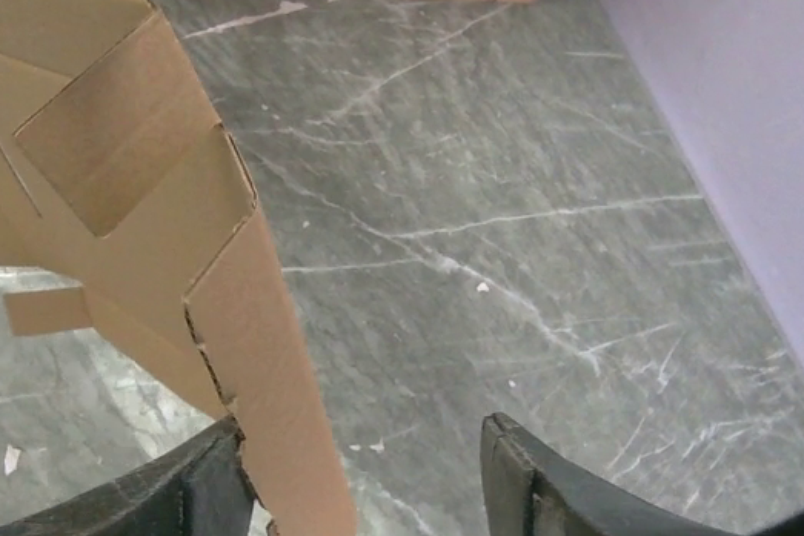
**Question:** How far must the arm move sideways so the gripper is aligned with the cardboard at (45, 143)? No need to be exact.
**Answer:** 6 cm to the left

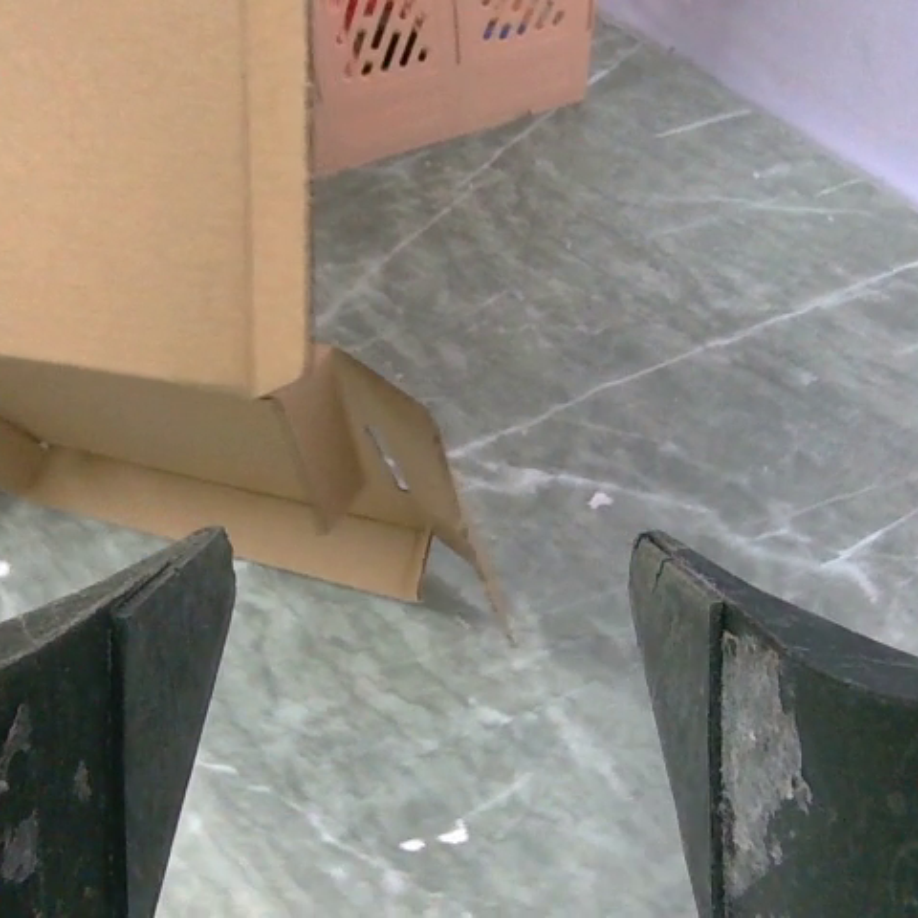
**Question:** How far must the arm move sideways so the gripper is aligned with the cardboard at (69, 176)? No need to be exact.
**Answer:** 9 cm to the left

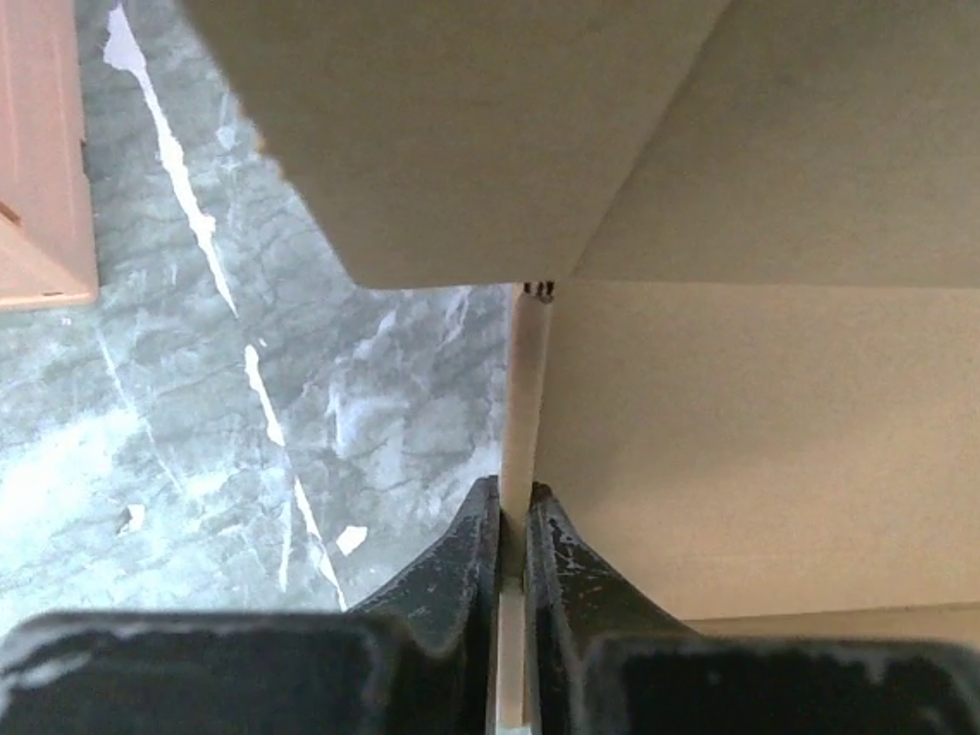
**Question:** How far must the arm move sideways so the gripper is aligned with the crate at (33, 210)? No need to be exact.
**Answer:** 11 cm to the left

